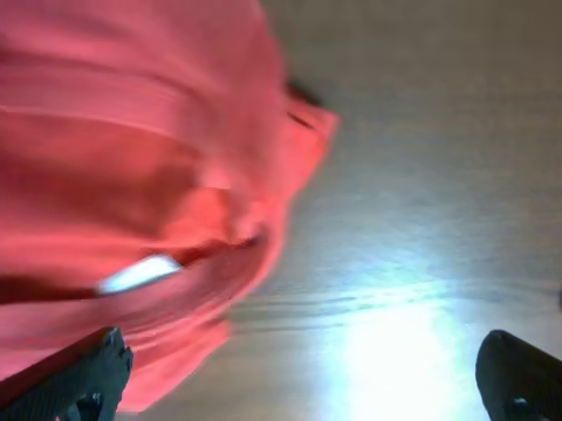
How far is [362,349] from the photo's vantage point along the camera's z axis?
27.7 centimetres

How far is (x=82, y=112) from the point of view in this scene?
186 millimetres

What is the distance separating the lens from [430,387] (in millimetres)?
299

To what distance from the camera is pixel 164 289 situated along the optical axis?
0.201 meters

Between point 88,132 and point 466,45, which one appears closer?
point 88,132

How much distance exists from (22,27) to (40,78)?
2.5 cm

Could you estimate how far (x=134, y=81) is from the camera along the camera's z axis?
0.625 ft

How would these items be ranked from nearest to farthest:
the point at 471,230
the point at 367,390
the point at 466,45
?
the point at 466,45 → the point at 471,230 → the point at 367,390

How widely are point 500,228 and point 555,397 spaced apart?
0.759 ft

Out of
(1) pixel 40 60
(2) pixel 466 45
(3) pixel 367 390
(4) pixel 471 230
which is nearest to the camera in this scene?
(1) pixel 40 60

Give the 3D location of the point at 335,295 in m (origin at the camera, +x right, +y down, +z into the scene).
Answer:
(0.038, 0.059, 0.261)

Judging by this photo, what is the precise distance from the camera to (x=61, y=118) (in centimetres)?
18.5

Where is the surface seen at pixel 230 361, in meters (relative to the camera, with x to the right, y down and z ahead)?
(-0.035, 0.104, 0.262)

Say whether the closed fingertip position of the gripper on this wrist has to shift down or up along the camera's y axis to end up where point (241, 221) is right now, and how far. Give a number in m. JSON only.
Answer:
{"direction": "up", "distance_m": 0.029}

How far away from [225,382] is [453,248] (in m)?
0.187

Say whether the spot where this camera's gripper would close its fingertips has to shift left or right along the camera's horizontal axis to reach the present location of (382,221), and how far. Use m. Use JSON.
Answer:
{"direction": "right", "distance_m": 0.063}

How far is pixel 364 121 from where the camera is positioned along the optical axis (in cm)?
23.0

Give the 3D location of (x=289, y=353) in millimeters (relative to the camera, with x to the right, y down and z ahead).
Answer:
(7, 101, 268)

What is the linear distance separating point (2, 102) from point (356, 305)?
0.232 meters

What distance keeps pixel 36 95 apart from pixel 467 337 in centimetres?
32.2

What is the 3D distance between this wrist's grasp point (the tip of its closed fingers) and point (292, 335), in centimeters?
17.7

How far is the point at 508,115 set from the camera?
244mm

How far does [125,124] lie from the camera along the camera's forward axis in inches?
7.51

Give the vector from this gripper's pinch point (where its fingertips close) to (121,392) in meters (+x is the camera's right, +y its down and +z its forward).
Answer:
(-0.044, 0.010, 0.001)

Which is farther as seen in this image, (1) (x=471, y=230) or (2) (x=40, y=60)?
(1) (x=471, y=230)

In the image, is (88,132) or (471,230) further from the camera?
(471,230)

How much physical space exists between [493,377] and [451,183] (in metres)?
0.186
